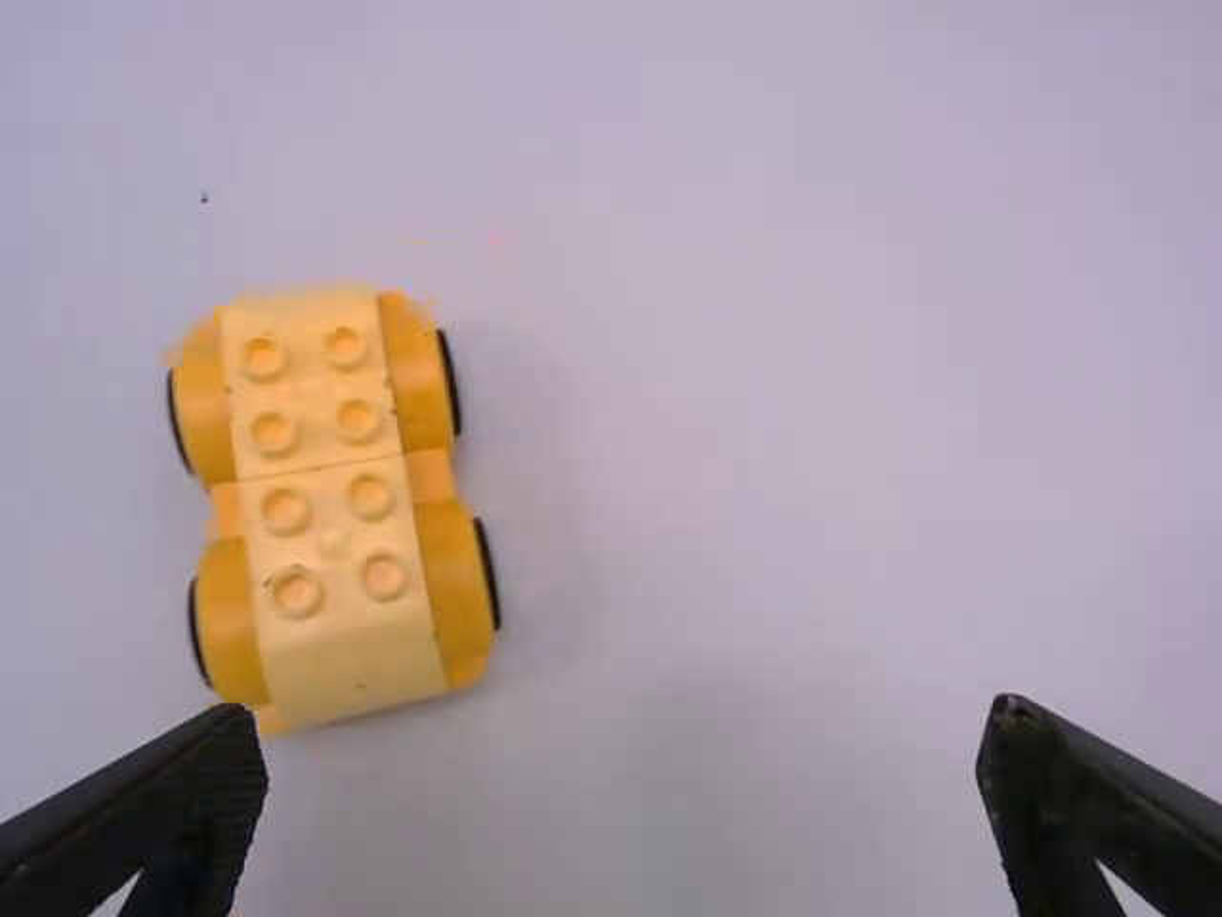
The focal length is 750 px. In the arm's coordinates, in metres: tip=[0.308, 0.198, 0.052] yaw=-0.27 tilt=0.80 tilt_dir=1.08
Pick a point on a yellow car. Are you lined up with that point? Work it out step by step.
Yellow car: at (337, 507)
Spot straight below the gripper: (539, 731)
Gap right in the image ≈ -0.045 m
Gap up in the image ≈ 0.042 m
Image right, in the arm's axes = (cos(yaw), sin(yaw)) = (cos(-0.27), sin(-0.27)) = (0.964, -0.267)
Image up, in the arm's axes = (-sin(yaw), cos(yaw)) = (0.267, 0.964)
Move = gap right × image right + gap up × image up = -0.045 × (0.964, -0.267) + 0.042 × (0.267, 0.964) = (-0.032, 0.053) m
New position = tip + move = (0.308, 0.198) + (-0.032, 0.053) = (0.276, 0.251) m
Length of the move = √((-0.032)² + 0.053²) = 0.062 m
Lined up (within 0.02 m)? 0.062 ≥ 0.02, so no
